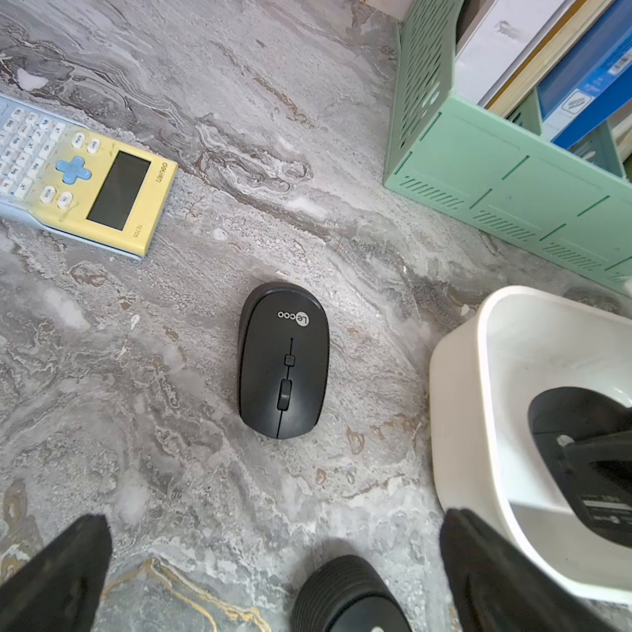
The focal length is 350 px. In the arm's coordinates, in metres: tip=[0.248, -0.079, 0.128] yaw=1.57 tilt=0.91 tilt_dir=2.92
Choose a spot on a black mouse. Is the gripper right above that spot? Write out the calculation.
Black mouse: at (282, 325)
Where the gripper would land: (216, 505)
Gap right in the picture: about 0.030 m
Gap up in the picture: about 0.093 m
Picture right, in the arm's axes = (cos(yaw), sin(yaw)) = (cos(1.57), sin(1.57)) = (0.001, 1.000)
Picture up, in the arm's axes = (-sin(yaw), cos(yaw)) = (-1.000, 0.001)
Move = gap right * picture right + gap up * picture up = 0.030 * (0.001, 1.000) + 0.093 * (-1.000, 0.001) = (-0.093, 0.030) m
Goal = tip + move = (0.248, -0.079) + (-0.093, 0.030) = (0.155, -0.049) m
Distance to move = sqrt((-0.093)^2 + 0.030^2) = 0.098 m
Lined up (within 0.02 m)? 0.098 >= 0.02, so no
